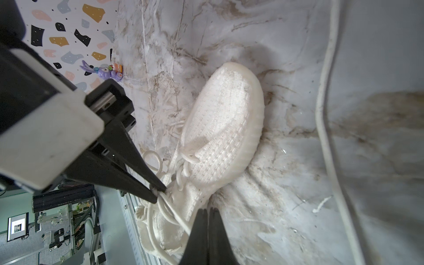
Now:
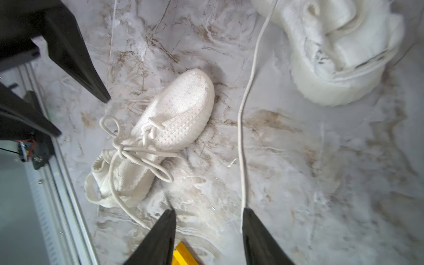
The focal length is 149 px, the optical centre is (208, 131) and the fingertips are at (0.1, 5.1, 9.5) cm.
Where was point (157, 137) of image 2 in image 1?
[192, 173]
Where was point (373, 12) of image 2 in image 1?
out of view
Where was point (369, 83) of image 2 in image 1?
out of view
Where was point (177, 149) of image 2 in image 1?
[223, 184]
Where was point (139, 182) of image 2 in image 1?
[184, 231]
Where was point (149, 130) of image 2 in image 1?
[182, 166]
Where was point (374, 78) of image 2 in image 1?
out of view
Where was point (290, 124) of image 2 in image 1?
out of view
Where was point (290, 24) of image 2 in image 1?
out of view
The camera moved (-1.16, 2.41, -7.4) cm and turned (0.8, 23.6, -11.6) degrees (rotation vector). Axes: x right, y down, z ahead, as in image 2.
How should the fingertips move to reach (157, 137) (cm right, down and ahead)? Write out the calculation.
Same point in image 1: (192, 173)
Lens distortion: small
With the camera's turn undone = (192, 173) rotated by (-0.8, -23.6, 11.6) degrees = (113, 170)
Parallax in x = 113 − 157 = -44 px
Pixels from centre = 113 − 208 = -95 px
Depth = (focal length × move right − pixels from centre × move ahead) / parallax = (149 × (-1.16) − (-95) × (-7.4)) / (-44) = (-172.84 − 703) / (-44) = -875.84 / (-44) = 19.9 cm
Right of the camera = (x − centre x) × depth / focal length = (157 − 208) × 19.9 / 149 = -6.8 cm
Down from the camera = (y − centre y) × depth / focal length = (137 − 131) × 19.9 / 149 = 0.8 cm
Offset = (right, down, depth) − fingertips = (-6.8, 0.8, 19.9) − (0.1, 5.1, 9.5) = (-6.9, -4.3, 10.4) cm
Between the fingers? no
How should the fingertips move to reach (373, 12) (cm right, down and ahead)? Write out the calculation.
Same point in image 1: out of view, so can't triangulate
Depth ≈ 12.1 cm
Right of the camera ≈ 13.5 cm
Down from the camera ≈ -9.1 cm
Offset = (right, down, depth) − fingertips = (13.5, -9.1, 12.1) − (0.1, 5.1, 9.5) = (13.4, -14.2, 2.6) cm
Between the fingers? no
